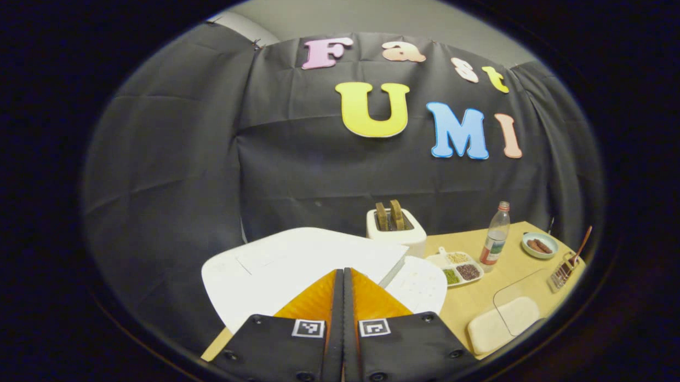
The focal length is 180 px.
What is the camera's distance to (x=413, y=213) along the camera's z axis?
0.762 meters

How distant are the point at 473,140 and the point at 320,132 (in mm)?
759

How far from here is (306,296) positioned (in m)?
0.097

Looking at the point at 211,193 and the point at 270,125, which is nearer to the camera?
the point at 211,193

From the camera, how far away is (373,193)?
76.9 centimetres

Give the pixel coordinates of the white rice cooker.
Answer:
[296, 264]

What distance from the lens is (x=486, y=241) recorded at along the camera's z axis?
34.7cm

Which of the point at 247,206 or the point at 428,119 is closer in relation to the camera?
the point at 428,119

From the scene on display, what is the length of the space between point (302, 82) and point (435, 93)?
0.671m

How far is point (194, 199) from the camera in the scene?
0.560 m

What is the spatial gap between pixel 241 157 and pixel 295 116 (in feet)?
1.216

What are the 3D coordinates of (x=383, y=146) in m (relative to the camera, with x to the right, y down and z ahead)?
(0.191, -0.220, 0.727)

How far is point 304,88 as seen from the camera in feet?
2.365

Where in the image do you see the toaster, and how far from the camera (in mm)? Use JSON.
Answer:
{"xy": [395, 229], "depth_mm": 415}

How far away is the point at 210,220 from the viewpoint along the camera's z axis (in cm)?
63.9

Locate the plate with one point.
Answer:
[539,245]

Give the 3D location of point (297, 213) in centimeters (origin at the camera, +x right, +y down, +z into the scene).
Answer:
(-20.6, 12.3, 81.5)

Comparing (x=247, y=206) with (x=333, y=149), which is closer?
(x=333, y=149)

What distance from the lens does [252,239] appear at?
2.871 feet

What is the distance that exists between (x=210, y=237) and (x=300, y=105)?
824mm

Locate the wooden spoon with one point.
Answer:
(588, 233)

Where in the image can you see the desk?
(504,280)
